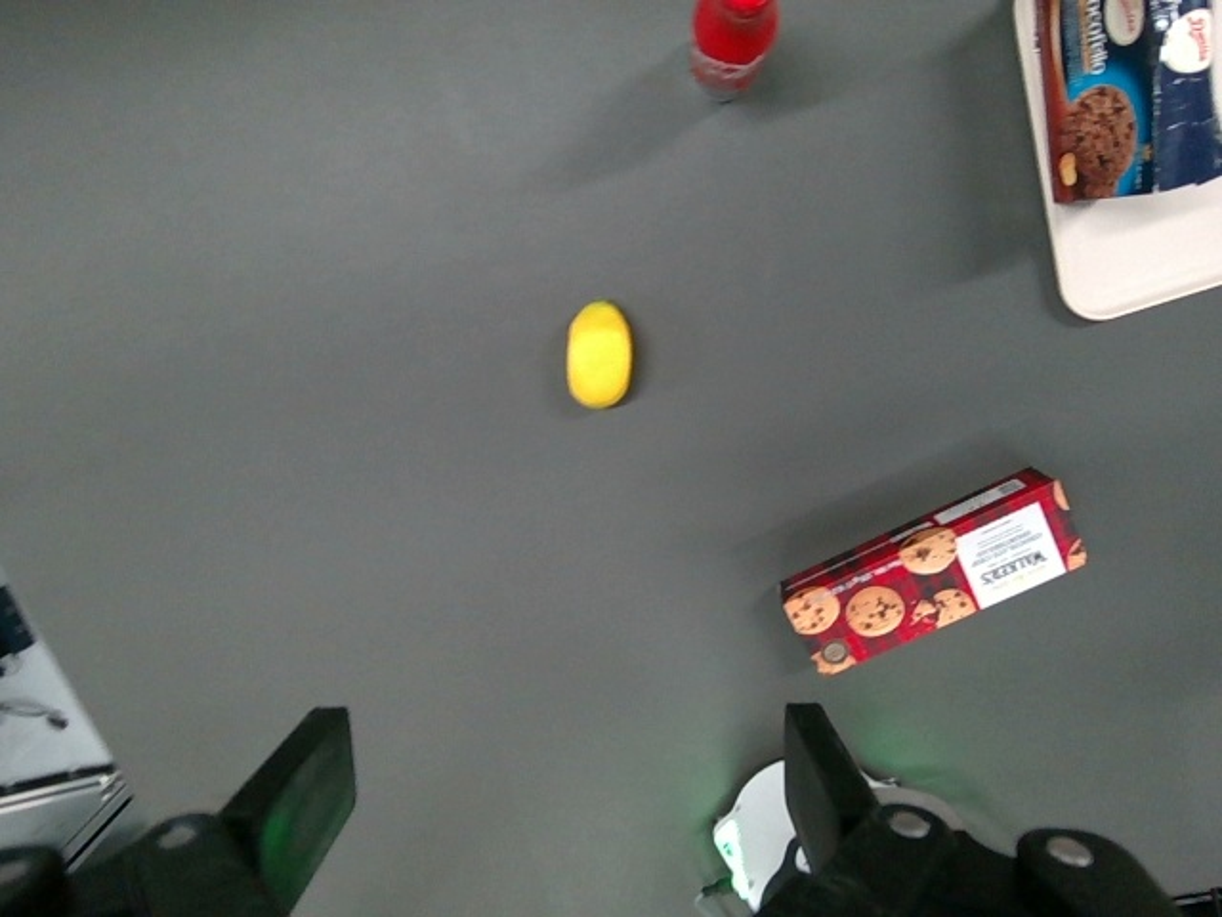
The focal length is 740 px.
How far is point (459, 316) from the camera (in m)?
0.532
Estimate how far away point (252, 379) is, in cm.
55.1
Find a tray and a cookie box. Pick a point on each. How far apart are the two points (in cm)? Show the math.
Tray: at (1127, 253), depth ≈ 50.8 cm
Cookie box: at (1003, 539), depth ≈ 52.3 cm
Offset in the image plane ≈ 21.4 cm
Depth offset = 52.3 - 50.8 = 1.5 cm
Straight-line distance = √(offset in the image plane² + depth offset²) = √(21.4² + 1.5²) = 21.5 cm
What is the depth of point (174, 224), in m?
0.522
